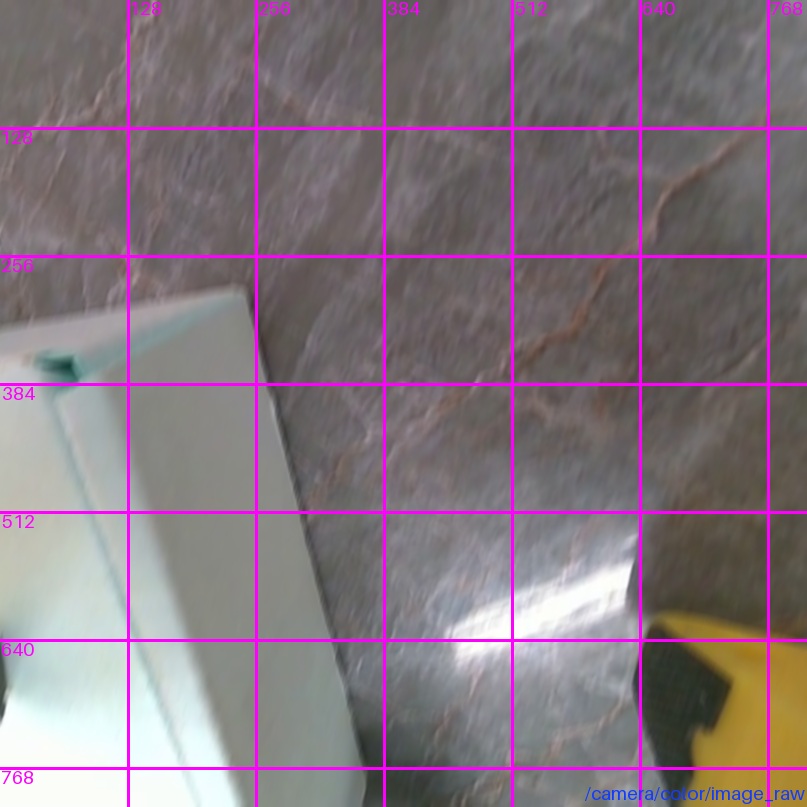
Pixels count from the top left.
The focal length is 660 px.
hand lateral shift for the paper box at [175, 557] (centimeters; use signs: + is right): -2
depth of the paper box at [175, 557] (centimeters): 8
